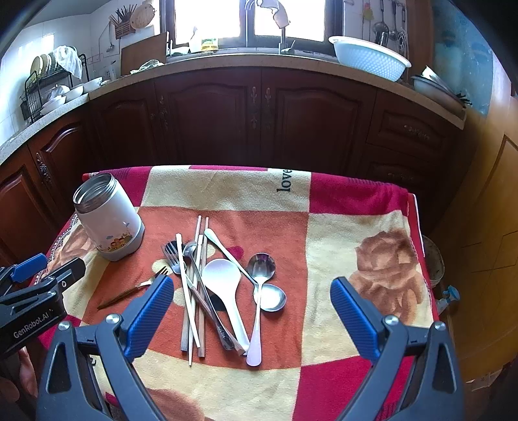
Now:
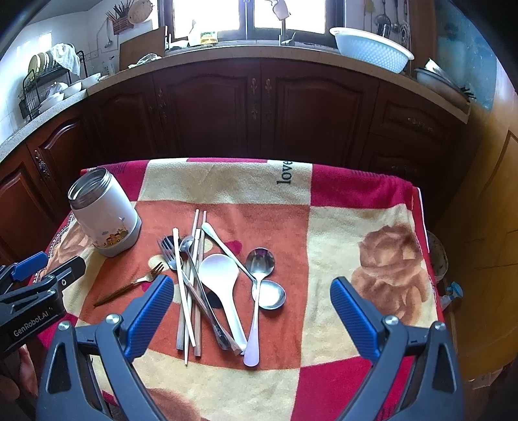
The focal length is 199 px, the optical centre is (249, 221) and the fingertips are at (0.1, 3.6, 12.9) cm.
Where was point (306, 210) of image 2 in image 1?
[305, 217]
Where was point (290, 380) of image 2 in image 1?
[292, 379]
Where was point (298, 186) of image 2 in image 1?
[297, 194]
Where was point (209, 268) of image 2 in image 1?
[212, 272]
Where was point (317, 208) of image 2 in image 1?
[315, 215]
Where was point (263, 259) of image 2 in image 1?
[264, 264]
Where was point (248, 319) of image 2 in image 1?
[250, 321]
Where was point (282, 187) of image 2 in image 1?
[281, 195]
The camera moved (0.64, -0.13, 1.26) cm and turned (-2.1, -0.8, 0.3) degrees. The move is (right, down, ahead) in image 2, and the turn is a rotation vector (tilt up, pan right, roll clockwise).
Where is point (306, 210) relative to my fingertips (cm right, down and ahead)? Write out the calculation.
Same point in image 1: (305, 217)
Lens distortion: small
Without the rotation = (305, 217) rotated by (2.1, 0.8, -0.3) degrees = (308, 209)
Shift in x = 308 - 306 = 2 px, too small to triangulate
Depth by eye: about 33.2 cm
Right of the camera: about 9.8 cm
Down from the camera: about -1.8 cm
From the fingertips = (right, down, depth) - fingertips = (9.8, -1.8, 33.2) - (0.1, 3.6, 12.9) = (9.7, -5.4, 20.3) cm
Between the fingers? no
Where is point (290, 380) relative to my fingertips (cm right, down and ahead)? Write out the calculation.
Same point in image 1: (292, 379)
Lens distortion: large, but it has little effect on this depth
Without the rotation = (292, 379) rotated by (2.1, 0.8, -0.3) degrees = (294, 368)
Shift in y = 368 - 380 = -12 px
Pixels from centre = 368 - 221 = 147 px
Depth = (focal length * move down - pixels from centre * move ahead) / shift = (199 * (-0.13) - 147 * 1.26) / (-12) = (-25.87 - 185.22) / (-12) = -211.09 / (-12) = 17.6 cm
Right of the camera: about 4.9 cm
Down from the camera: about 18.8 cm
From the fingertips = (right, down, depth) - fingertips = (4.9, 18.8, 17.6) - (0.1, 3.6, 12.9) = (4.8, 15.2, 4.7) cm
Between the fingers? no
